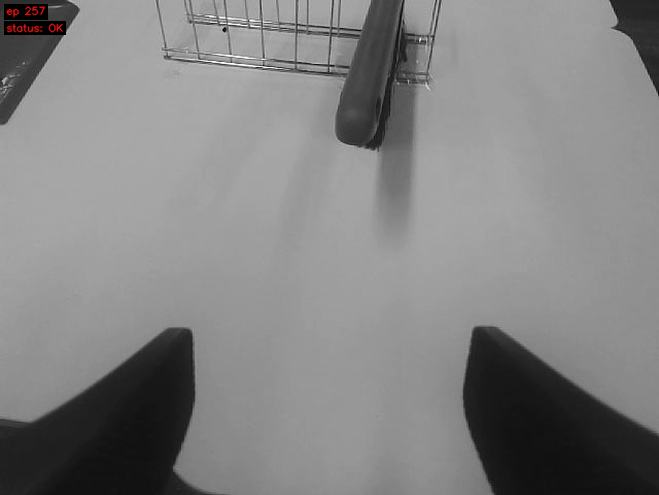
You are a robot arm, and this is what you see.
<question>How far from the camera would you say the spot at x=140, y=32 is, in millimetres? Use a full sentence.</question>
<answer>The depth at the spot at x=140, y=32 is 608 millimeters.</answer>
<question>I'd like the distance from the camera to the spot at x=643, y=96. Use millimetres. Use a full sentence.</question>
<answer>The z-distance from the camera to the spot at x=643, y=96 is 562 millimeters.</answer>
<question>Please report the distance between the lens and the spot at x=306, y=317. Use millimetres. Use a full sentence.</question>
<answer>The z-distance from the camera to the spot at x=306, y=317 is 401 millimeters.</answer>
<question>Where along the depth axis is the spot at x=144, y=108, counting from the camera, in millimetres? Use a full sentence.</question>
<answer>The spot at x=144, y=108 has a depth from the camera of 533 millimeters.</answer>
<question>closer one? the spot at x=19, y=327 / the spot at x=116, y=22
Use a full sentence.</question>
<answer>Between the spot at x=116, y=22 and the spot at x=19, y=327, the nearer to the camera turns out to be the spot at x=19, y=327.</answer>
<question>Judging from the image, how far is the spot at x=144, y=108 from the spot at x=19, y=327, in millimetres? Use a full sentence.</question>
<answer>The estimated distance from the spot at x=19, y=327 to the spot at x=144, y=108 is 220 millimeters.</answer>
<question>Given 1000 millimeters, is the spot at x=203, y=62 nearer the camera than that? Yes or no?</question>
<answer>Yes.</answer>
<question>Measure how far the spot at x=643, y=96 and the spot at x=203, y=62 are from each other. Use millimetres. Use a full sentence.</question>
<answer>The spot at x=643, y=96 and the spot at x=203, y=62 are 397 millimeters apart.</answer>
